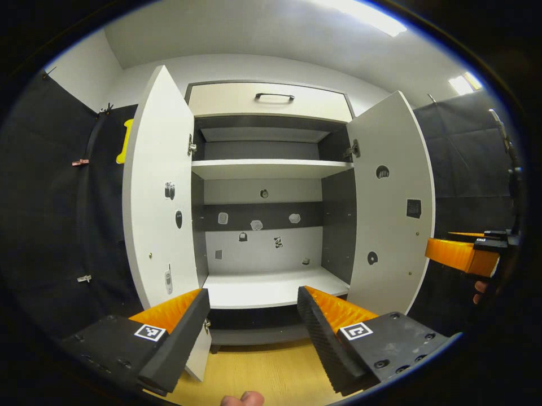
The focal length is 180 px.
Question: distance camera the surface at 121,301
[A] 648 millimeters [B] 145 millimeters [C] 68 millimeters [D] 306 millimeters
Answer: A

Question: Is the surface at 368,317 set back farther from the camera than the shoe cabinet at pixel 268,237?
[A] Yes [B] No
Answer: B

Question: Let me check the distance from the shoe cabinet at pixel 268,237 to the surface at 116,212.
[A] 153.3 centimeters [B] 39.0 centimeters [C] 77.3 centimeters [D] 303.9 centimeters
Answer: C

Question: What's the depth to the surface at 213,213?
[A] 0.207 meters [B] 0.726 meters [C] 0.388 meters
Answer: B

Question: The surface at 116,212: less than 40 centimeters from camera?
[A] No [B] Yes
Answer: A

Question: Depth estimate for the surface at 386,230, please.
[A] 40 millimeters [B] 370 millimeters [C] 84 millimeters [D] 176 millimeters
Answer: B

